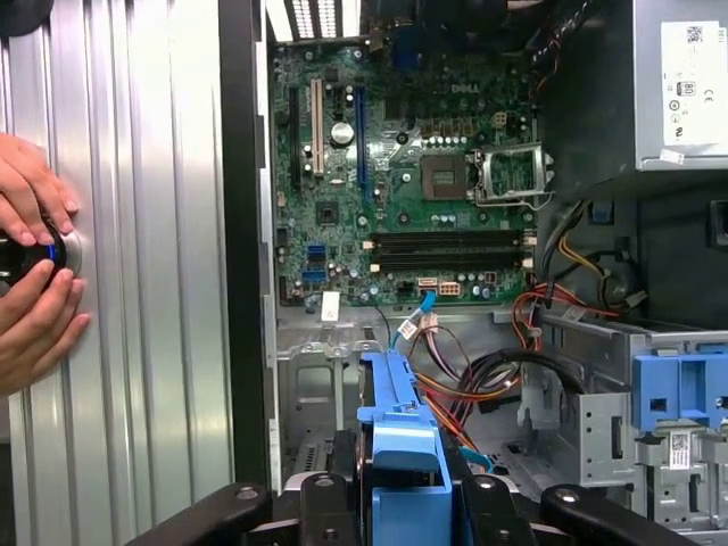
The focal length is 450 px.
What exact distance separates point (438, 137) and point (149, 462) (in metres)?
0.420

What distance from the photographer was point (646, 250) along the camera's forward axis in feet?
1.393

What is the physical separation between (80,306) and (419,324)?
0.327 metres

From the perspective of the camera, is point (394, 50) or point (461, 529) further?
point (394, 50)

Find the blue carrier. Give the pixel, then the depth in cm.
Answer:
(404, 449), 11.9 cm

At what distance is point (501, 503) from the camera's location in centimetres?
10.2

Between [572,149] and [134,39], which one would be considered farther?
[134,39]

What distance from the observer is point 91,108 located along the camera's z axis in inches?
16.70

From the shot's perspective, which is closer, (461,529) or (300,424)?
(461,529)

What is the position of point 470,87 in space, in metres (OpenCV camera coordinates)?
(0.099, -0.179, 0.418)

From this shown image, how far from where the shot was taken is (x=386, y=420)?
0.139 metres

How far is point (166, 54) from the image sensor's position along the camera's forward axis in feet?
1.397

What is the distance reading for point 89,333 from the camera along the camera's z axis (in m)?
0.433

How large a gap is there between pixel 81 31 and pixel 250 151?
11.84 inches

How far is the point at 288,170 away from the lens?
1.360 ft

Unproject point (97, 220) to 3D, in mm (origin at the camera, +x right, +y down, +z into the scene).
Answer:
(-257, -56, 429)

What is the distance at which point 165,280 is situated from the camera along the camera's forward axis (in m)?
0.434

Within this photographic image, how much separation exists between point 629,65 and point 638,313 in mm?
239
